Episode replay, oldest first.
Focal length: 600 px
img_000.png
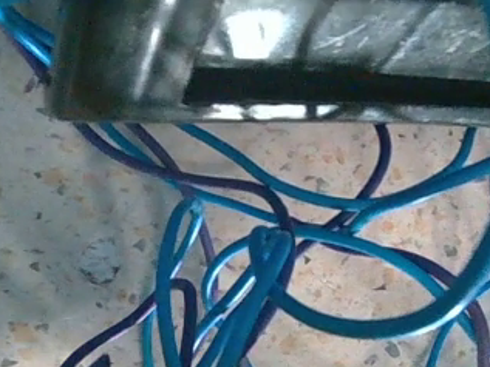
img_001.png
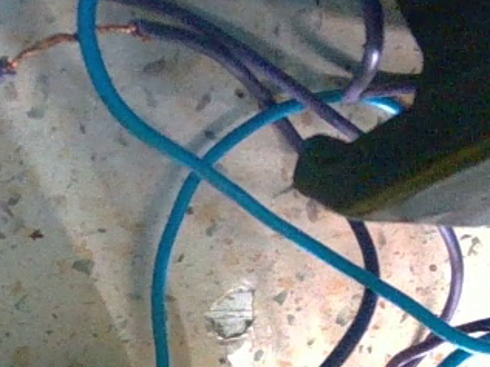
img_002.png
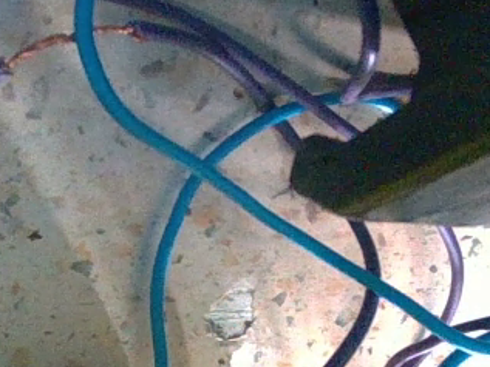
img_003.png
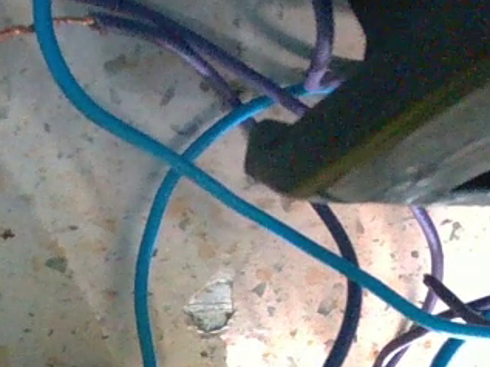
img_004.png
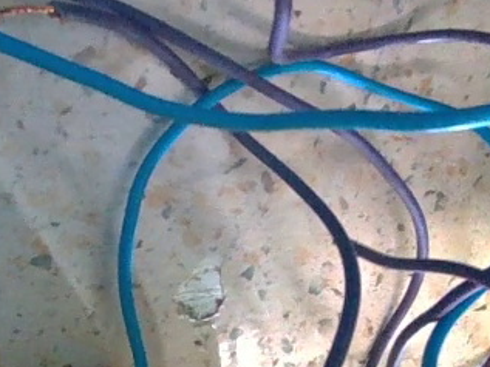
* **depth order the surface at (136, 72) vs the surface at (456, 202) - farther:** The surface at (456, 202)
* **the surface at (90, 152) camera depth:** 8 centimeters
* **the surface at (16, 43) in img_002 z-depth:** 7 centimeters
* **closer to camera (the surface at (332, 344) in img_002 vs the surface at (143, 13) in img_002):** The surface at (143, 13) in img_002
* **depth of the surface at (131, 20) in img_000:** 6 centimeters
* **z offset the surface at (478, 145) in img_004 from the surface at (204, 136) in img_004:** 3 centimeters
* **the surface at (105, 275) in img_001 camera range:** 8 centimeters
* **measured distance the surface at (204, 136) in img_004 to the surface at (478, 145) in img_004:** 5 centimeters
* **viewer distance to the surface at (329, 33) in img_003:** 8 centimeters
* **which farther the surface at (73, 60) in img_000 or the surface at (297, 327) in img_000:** The surface at (297, 327) in img_000
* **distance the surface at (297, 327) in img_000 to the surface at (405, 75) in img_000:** 7 centimeters
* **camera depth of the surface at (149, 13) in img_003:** 7 centimeters
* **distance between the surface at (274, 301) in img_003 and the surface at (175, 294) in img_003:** 2 centimeters
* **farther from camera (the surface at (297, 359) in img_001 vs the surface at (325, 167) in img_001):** The surface at (297, 359) in img_001
